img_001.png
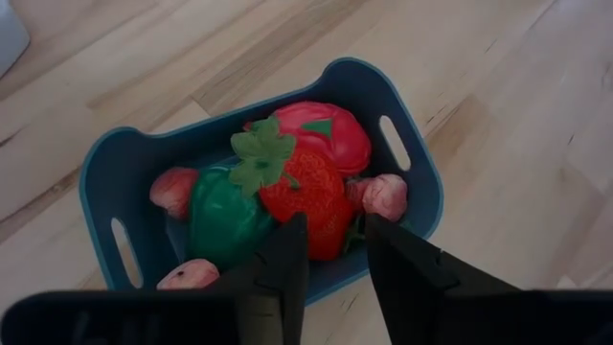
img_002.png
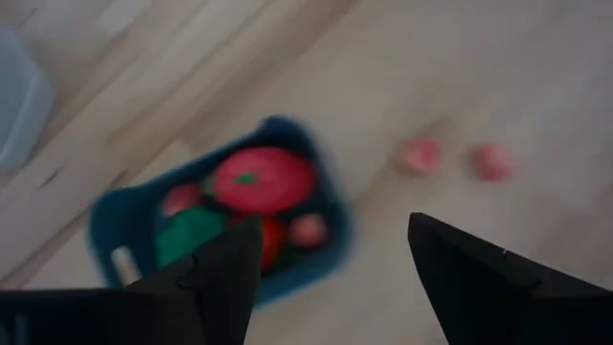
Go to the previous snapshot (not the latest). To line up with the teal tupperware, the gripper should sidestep right.
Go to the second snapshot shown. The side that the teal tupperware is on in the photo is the left.
